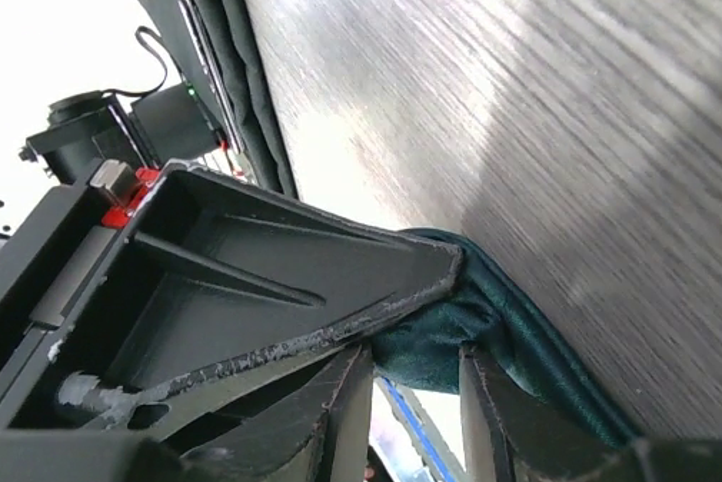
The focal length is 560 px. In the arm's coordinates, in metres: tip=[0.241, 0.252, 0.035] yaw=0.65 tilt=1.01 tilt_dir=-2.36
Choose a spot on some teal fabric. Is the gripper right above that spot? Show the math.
Teal fabric: at (486, 313)
Spot straight below the gripper: (493, 308)
Gap right in the image ~ 0.006 m
Gap up in the image ~ 0.015 m
Image right, in the arm's axes = (cos(yaw), sin(yaw)) = (cos(0.65), sin(0.65)) = (0.796, 0.605)
Image up, in the arm's axes = (-sin(yaw), cos(yaw)) = (-0.605, 0.796)
Move = gap right * image right + gap up * image up = 0.006 * (0.796, 0.605) + 0.015 * (-0.605, 0.796) = (-0.004, 0.016) m
Target = tip + move = (0.241, 0.252) + (-0.004, 0.016) = (0.237, 0.268) m
Length of the move = sqrt((-0.004)**2 + 0.016**2) = 0.016 m
Lined up (within 0.02 m)? 0.016 < 0.02, so yes
